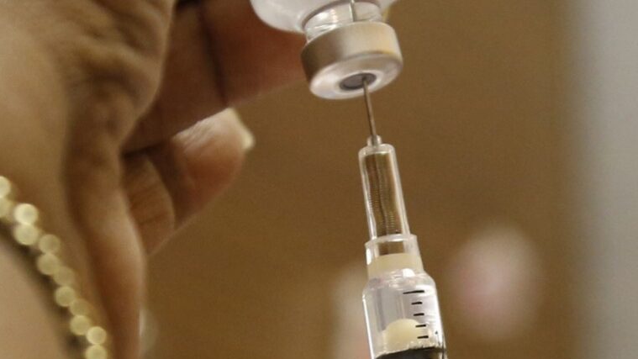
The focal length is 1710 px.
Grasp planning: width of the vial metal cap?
About 1.4 cm.
